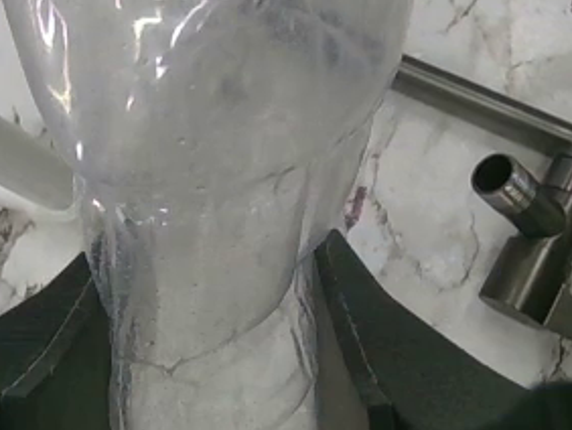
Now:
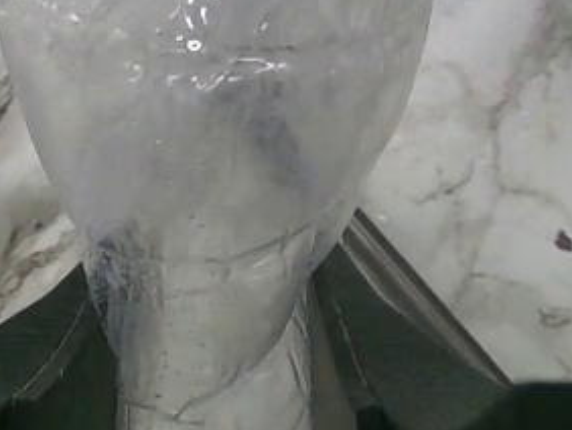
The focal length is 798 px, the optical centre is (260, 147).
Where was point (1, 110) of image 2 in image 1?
hidden
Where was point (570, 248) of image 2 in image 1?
out of view
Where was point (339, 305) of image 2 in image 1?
on the gripper
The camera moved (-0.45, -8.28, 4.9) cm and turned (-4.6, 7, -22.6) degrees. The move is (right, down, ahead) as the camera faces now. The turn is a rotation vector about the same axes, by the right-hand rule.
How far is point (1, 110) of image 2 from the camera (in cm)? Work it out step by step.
Same point in image 1: hidden, so can't triangulate
Depth by eye ≈ 38.2 cm
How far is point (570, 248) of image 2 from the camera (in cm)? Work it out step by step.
Same point in image 1: out of view, so can't triangulate
Depth by eye ≈ 34.1 cm
